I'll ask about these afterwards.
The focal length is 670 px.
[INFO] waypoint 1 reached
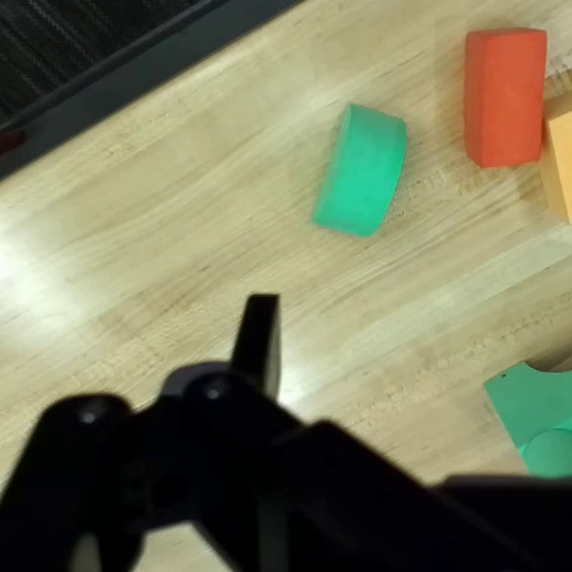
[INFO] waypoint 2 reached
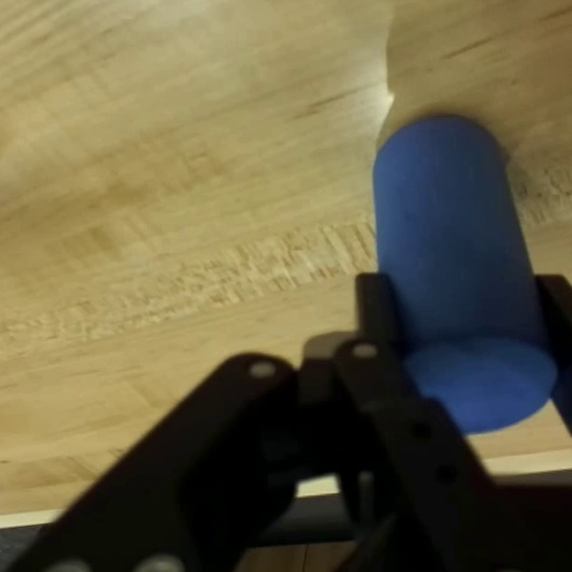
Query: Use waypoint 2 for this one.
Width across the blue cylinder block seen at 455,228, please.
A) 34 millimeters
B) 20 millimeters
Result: A
